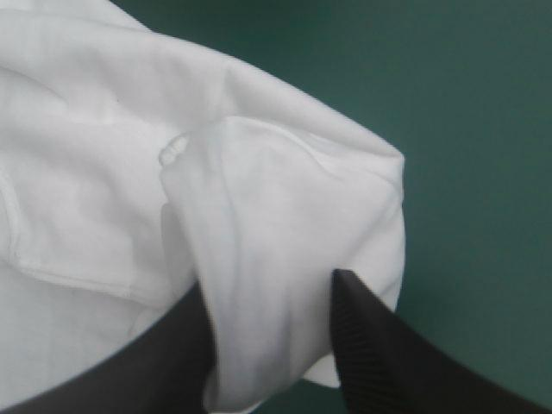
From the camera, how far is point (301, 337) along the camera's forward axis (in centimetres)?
11.9

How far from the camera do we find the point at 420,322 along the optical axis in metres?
0.190

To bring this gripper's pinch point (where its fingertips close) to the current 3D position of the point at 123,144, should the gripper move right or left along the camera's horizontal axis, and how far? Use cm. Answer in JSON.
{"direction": "left", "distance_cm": 6.1}

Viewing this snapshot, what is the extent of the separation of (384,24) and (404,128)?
0.051m

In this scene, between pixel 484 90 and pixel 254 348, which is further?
pixel 484 90

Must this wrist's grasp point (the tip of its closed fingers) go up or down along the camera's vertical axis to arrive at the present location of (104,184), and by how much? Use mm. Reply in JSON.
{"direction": "up", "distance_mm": 33}

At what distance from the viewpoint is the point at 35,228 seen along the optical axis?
0.172 metres

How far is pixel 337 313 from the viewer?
0.111 m

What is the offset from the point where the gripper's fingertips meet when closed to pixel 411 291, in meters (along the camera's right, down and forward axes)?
(0.060, 0.014, 0.068)

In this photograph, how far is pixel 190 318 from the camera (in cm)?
8.9

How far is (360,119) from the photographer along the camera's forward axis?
200 mm

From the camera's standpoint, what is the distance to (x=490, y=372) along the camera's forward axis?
0.184 m

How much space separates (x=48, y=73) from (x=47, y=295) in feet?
0.299

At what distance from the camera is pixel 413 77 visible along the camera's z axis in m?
0.198

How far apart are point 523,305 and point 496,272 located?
0.058 feet

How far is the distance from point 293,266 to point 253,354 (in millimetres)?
26

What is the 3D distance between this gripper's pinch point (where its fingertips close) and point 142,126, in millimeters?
92

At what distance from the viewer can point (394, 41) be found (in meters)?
0.201

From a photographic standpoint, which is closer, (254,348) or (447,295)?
(254,348)

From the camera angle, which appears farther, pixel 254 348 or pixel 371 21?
pixel 371 21

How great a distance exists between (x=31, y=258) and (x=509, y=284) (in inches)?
7.85

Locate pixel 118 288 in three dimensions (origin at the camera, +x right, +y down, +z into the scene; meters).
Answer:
(-0.062, 0.040, 0.170)

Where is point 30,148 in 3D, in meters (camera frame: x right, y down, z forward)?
(-0.097, -0.015, 0.171)

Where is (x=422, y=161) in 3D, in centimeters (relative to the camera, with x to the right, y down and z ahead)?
(6.7, -1.2, 19.5)
